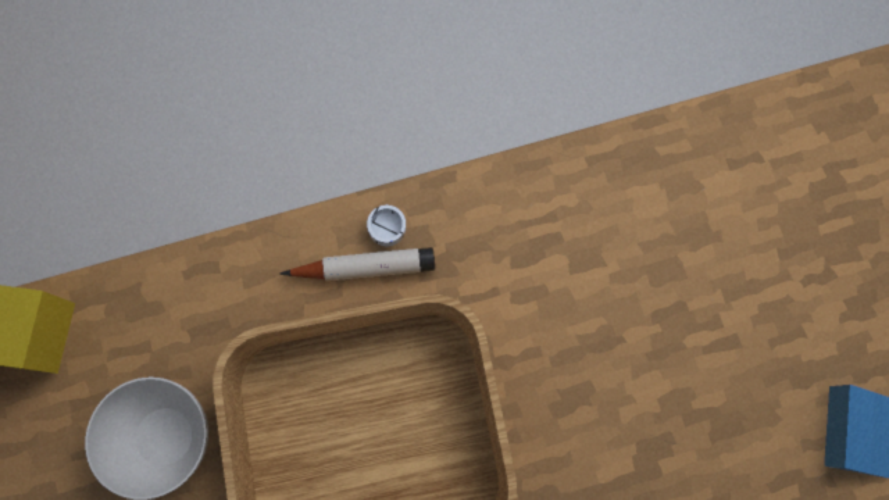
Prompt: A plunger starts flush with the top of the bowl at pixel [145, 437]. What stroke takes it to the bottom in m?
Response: about 0.040 metres

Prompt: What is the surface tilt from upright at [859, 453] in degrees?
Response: about 60°

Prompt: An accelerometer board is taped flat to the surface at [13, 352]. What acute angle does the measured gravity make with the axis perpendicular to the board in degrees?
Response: about 0°

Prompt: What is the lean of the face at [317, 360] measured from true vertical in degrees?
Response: about 90°

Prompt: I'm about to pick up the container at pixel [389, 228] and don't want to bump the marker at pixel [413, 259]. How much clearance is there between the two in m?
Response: about 0.006 metres

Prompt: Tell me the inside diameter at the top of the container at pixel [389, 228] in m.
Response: about 0.025 metres

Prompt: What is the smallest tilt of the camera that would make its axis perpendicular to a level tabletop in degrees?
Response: about 13°

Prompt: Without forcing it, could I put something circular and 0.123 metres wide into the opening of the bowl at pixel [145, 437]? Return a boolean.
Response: false

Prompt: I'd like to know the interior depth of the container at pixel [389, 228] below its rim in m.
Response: about 0.012 metres

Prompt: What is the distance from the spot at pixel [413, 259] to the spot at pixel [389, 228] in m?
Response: about 0.038 metres

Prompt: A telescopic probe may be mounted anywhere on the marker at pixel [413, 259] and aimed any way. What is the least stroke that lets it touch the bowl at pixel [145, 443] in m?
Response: about 0.110 metres

